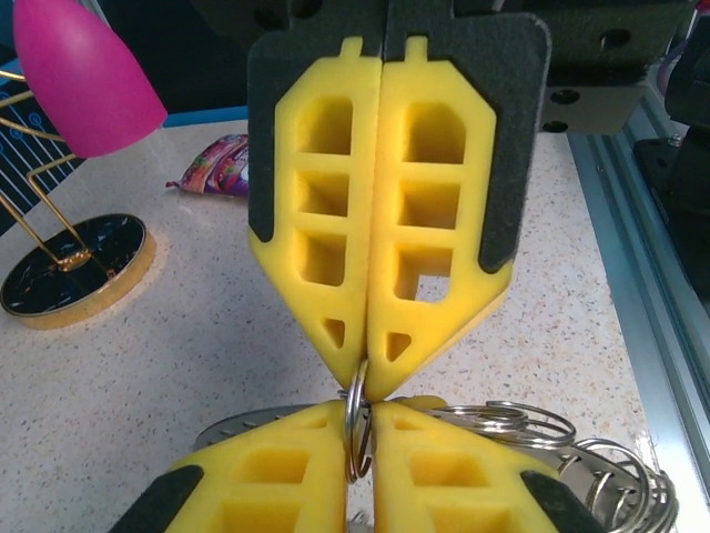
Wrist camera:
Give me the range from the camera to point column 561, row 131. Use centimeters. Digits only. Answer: 11.9
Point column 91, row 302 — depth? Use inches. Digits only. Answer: 16.2
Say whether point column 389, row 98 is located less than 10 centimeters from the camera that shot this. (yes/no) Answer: Yes.
